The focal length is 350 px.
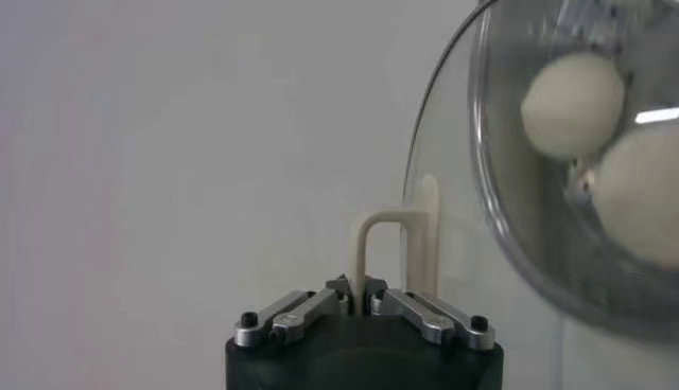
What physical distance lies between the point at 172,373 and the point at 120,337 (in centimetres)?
9.2

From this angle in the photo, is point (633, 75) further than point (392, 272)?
No

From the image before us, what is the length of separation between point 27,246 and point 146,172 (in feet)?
0.670

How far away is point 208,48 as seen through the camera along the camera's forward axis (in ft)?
1.522

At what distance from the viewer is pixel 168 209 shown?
1.600ft

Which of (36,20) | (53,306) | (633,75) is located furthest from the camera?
(53,306)

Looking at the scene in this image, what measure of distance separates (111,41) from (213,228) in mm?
281

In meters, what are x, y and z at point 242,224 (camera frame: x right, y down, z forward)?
(-0.139, 0.039, 0.490)

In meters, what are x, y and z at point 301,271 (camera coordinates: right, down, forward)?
(-0.056, 0.107, 0.496)

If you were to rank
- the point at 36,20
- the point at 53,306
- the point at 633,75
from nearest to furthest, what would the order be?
the point at 633,75
the point at 36,20
the point at 53,306

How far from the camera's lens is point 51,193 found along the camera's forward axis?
0.483 m

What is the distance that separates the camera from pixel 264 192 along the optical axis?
487 mm

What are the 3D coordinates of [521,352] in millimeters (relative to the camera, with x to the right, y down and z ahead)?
(263, 228, 506)

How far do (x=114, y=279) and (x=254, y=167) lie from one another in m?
0.260

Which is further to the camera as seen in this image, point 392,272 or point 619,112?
point 392,272

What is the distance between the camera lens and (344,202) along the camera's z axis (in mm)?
489

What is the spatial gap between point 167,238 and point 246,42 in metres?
0.292

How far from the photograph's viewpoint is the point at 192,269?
495 millimetres

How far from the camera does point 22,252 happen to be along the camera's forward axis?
1.610ft

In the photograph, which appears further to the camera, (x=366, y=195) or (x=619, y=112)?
(x=366, y=195)

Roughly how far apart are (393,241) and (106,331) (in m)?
0.436

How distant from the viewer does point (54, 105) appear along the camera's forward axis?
1.531 ft

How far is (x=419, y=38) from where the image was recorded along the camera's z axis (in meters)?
0.469
